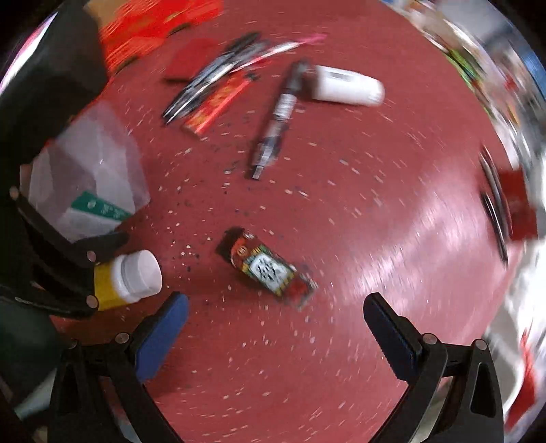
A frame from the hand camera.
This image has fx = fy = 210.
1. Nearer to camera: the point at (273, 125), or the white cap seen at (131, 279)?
The white cap seen at (131, 279).
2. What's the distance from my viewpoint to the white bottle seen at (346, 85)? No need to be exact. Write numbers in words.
One hundred fifty millimetres.
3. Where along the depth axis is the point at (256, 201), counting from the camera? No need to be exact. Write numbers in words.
One hundred sixty-two millimetres.
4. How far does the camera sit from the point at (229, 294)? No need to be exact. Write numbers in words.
One hundred fifty-eight millimetres.
